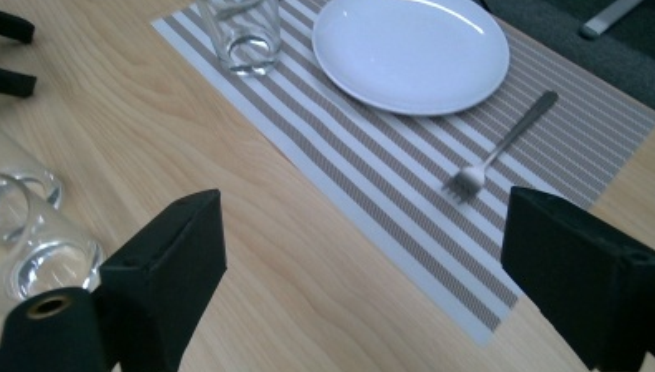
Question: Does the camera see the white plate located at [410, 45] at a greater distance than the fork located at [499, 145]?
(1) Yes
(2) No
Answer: (1) Yes

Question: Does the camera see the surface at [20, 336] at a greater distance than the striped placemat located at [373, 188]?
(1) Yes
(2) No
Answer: (2) No

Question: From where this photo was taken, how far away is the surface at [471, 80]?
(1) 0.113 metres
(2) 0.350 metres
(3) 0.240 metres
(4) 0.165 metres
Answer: (2) 0.350 metres

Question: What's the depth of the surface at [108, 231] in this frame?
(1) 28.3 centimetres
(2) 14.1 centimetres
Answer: (1) 28.3 centimetres

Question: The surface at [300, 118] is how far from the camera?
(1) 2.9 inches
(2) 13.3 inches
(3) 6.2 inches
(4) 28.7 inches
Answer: (2) 13.3 inches

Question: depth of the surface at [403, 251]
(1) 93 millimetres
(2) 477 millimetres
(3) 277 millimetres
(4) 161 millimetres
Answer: (3) 277 millimetres

